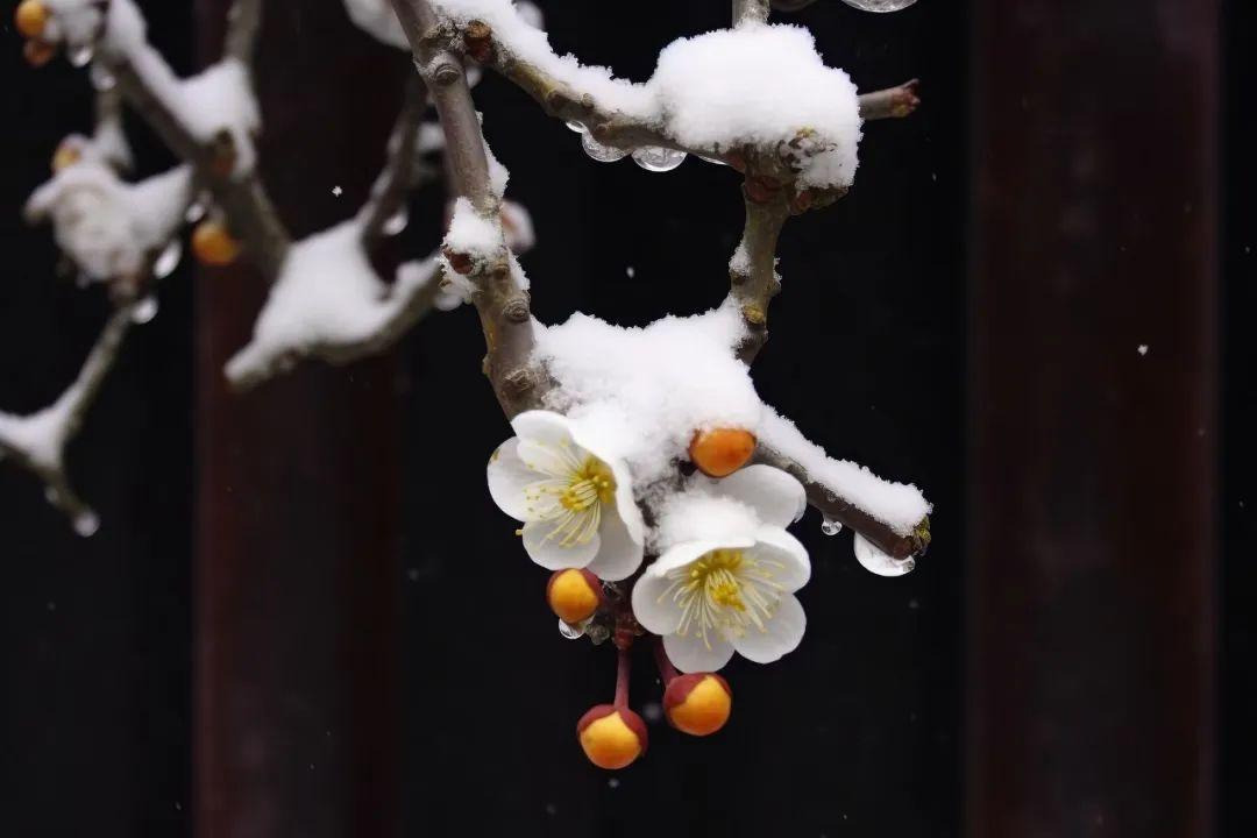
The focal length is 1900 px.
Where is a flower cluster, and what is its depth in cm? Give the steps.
Location: (684, 574)
Edges: (523, 413), (757, 662)
Span in the image = √((757 − 523)² + (662 − 413)²) = 342 px
True span ≈ 3.9 cm
Depth = focal length × true span / span in the image = 1900 × 3.9 / 342 = 21.7 cm
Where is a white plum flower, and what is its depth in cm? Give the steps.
Location: (728, 573)
Edges: (690, 670), (768, 468)
Span in the image = √((768 − 690)² + (670 − 468)²) = 217 px
True span ≈ 2.5 cm
Depth = focal length × true span / span in the image = 1900 × 2.5 / 217 = 21.9 cm
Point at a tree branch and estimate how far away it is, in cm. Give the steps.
Location: (850, 510)
Edges: (755, 453), (923, 554)
Span in the image = √((923 − 755)² + (554 − 453)²) = 196 px
True span ≈ 2.3 cm
Depth = focal length × true span / span in the image = 1900 × 2.3 / 196 = 22.3 cm
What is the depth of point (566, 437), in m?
0.212
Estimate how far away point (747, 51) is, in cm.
23.2
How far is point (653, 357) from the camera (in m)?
0.228
